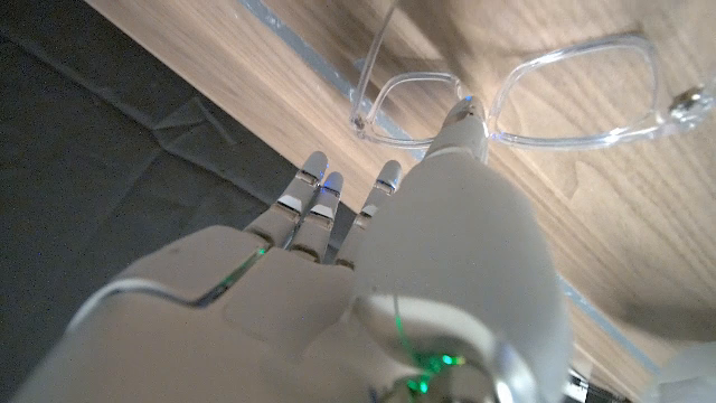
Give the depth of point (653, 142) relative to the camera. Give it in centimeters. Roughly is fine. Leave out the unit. 13
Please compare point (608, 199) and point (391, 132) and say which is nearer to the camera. point (608, 199)
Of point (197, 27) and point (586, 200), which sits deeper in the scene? point (197, 27)
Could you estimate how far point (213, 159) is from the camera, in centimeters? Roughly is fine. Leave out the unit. 40
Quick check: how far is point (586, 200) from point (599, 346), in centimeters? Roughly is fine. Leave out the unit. 36
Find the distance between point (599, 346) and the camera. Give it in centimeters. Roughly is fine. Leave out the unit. 38
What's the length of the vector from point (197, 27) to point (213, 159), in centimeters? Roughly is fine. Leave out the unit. 19
